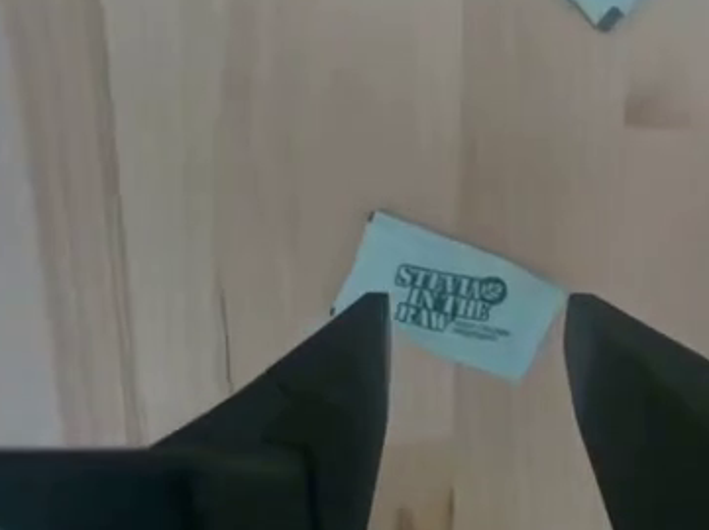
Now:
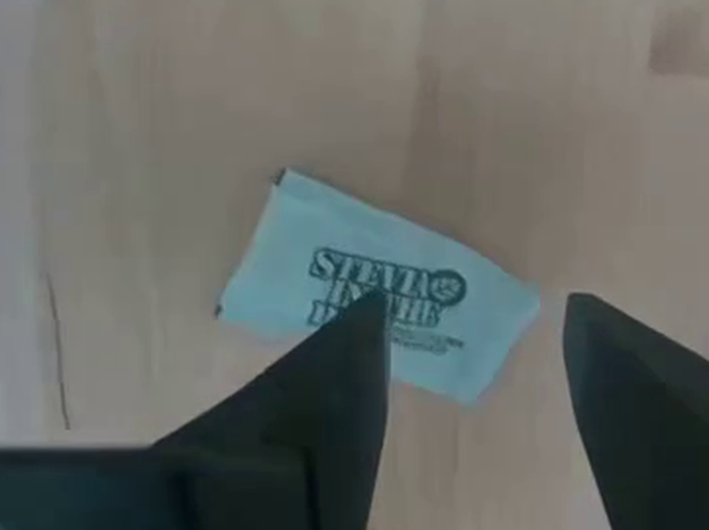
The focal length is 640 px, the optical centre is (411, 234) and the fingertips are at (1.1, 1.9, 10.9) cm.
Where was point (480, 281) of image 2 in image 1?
[517, 285]
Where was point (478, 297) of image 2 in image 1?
[516, 297]
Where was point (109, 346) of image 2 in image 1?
[259, 335]
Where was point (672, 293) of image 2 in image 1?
[668, 289]
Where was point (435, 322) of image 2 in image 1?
[486, 317]
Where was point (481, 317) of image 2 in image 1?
[520, 312]
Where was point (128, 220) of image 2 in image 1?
[273, 248]
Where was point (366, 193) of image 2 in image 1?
[432, 224]
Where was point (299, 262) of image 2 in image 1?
[387, 274]
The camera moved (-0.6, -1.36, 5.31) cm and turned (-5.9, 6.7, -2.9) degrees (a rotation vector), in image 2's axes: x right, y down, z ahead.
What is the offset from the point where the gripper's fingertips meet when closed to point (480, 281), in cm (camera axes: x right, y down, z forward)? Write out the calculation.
Same point in image 1: (517, 285)
Lens distortion: small
With the camera's turn undone = (517, 285) rotated by (5.9, -6.7, 2.9) degrees = (440, 222)
Disparity in y = 222 - 281 = -59 px
Pixels from centre = 222 - 234 = -12 px
Depth = (focal length · move down - pixels from centre · move ahead) / disparity = (640 · (-1.36) - (-12) · 5.31) / (-59) = (-870.4 - (-63.72)) / (-59) = -806.68 / (-59) = 13.7 cm
Right of the camera = (x - centre x) · depth / focal length = (480 - 411) · 13.7 / 640 = 1.5 cm
Down from the camera = (y - centre y) · depth / focal length = (281 - 234) · 13.7 / 640 = 1.0 cm
Offset = (right, down, depth) - fingertips = (1.5, 1.0, 13.7) - (1.1, 1.9, 10.9) = (0.4, -0.9, 2.8) cm
Would closing now pinch that exact spot? no
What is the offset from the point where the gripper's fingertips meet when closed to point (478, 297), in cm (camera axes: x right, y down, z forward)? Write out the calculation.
Same point in image 1: (516, 297)
Lens distortion: small
With the camera's turn undone = (516, 297) rotated by (5.9, -6.7, 2.9) degrees = (438, 234)
Disparity in y = 234 - 297 = -63 px
Pixels from centre = 234 - 234 = 0 px
Depth = (focal length · move down - pixels from centre · move ahead) / disparity = (640 · (-1.36) - 0 · 5.31) / (-63) = (-870.4 - 0) / (-63) = -870.4 / (-63) = 13.8 cm
Right of the camera = (x - centre x) · depth / focal length = (478 - 411) · 13.8 / 640 = 1.4 cm
Down from the camera = (y - centre y) · depth / focal length = (297 - 234) · 13.8 / 640 = 1.4 cm
Offset = (right, down, depth) - fingertips = (1.4, 1.4, 13.8) - (1.1, 1.9, 10.9) = (0.3, -0.5, 2.9) cm
Would closing now pinch that exact spot? no
